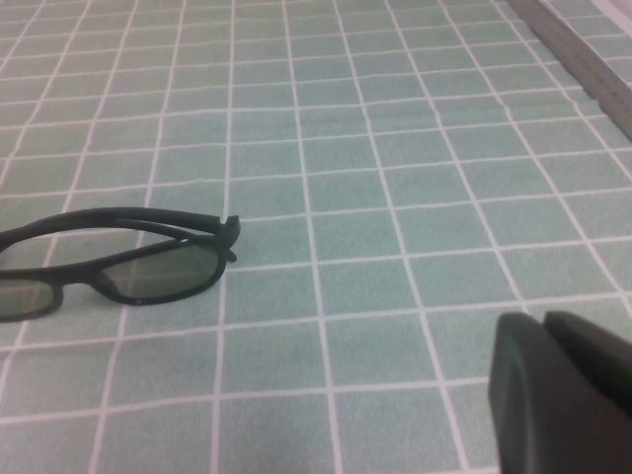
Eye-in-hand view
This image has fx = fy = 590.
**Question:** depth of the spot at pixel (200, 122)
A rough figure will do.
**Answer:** 42 cm

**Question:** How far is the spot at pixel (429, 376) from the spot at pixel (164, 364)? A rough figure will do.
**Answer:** 12 cm

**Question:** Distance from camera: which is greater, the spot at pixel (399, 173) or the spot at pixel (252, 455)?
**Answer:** The spot at pixel (399, 173)

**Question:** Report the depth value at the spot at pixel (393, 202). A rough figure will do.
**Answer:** 35 cm

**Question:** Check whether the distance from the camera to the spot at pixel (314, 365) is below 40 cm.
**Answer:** Yes

